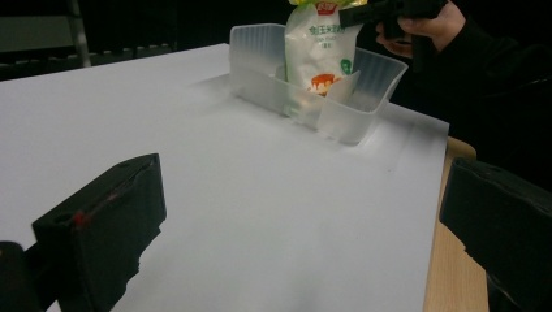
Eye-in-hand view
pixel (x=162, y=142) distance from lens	30.3 cm
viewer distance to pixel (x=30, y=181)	22.7 cm
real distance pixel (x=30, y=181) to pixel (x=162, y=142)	11.4 cm
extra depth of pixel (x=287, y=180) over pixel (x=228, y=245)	7.7 cm
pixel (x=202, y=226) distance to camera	22.2 cm
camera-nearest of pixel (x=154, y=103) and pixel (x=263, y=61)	pixel (x=154, y=103)
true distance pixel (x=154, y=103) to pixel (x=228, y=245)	24.2 cm
